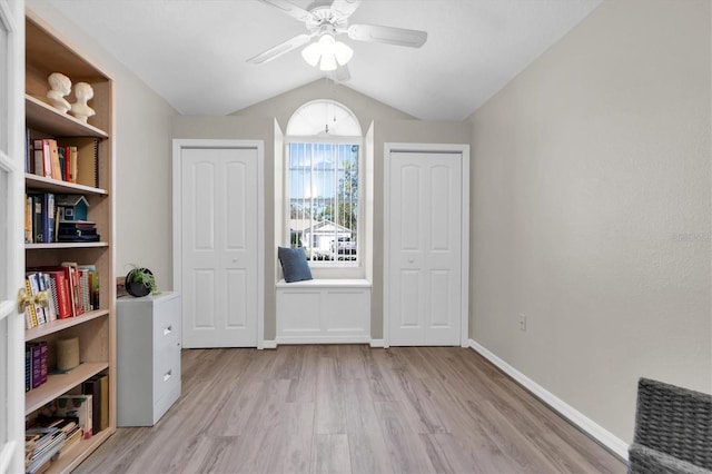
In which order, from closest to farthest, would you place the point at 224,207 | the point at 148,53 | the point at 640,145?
the point at 640,145 → the point at 148,53 → the point at 224,207

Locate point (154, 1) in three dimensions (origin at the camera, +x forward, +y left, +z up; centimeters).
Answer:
(224, 130, 152)

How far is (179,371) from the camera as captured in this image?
2.49 meters

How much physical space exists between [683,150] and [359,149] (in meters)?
3.17

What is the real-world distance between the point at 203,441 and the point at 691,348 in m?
2.47

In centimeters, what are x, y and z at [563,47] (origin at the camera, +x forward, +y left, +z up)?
(232, -139, 127)

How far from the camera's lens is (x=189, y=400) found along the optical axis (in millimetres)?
2467

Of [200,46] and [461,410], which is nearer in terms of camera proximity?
[461,410]

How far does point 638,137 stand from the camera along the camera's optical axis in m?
1.77

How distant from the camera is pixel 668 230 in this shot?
1610 millimetres

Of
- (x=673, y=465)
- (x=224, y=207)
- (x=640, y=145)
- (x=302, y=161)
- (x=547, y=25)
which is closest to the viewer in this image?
(x=673, y=465)

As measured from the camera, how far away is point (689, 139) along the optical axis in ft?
5.02

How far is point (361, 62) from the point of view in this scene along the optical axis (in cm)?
348

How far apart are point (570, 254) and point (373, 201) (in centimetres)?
192

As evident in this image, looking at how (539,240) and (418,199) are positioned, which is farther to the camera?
(418,199)

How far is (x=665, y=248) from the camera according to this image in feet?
5.32

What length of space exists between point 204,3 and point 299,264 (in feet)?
8.05

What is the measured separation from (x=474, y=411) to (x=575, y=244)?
4.17ft

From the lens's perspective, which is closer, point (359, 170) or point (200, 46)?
point (200, 46)

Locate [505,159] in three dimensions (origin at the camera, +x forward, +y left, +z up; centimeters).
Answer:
(304, -131, 68)

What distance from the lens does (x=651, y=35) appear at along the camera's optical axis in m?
1.69

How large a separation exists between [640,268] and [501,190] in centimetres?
149

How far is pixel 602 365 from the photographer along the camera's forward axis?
6.46 feet
